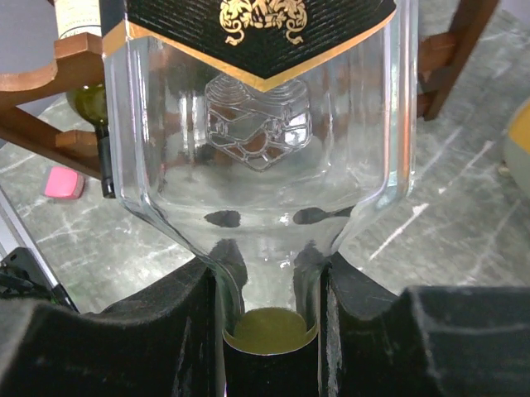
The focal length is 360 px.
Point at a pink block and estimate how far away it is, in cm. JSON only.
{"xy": [65, 179], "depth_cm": 50.6}
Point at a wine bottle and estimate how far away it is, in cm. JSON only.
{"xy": [91, 103], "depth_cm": 34.5}
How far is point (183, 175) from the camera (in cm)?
7.1
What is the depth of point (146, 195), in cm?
7.3
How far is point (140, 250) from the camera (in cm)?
48.4
